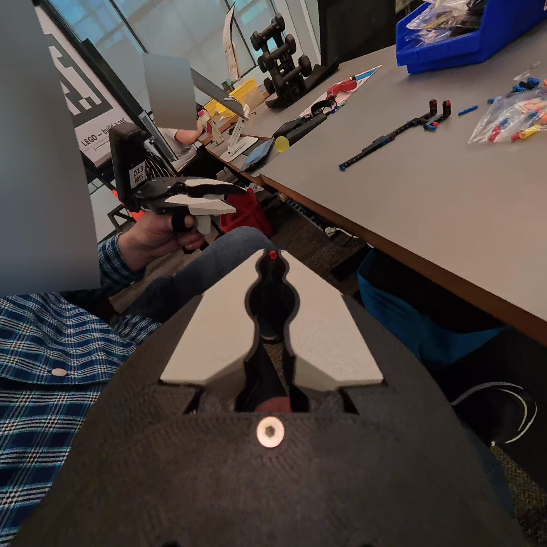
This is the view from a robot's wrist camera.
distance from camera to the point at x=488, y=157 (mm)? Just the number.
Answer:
275
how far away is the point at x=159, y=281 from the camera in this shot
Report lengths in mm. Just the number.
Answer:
497
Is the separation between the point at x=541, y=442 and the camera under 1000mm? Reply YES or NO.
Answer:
YES.
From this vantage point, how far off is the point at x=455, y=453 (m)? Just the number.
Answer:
0.050
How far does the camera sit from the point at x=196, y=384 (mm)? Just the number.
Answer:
63
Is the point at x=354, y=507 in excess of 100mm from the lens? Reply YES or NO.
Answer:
NO.
